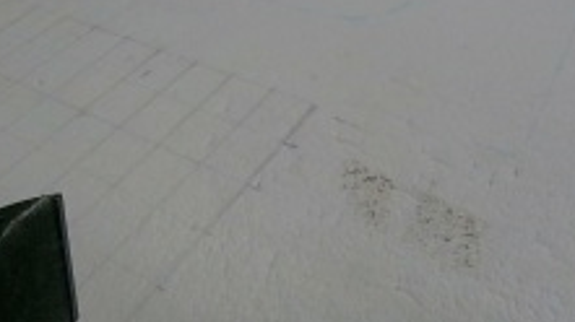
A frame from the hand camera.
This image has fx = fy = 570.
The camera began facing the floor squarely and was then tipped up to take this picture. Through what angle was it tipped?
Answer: 45 deg.
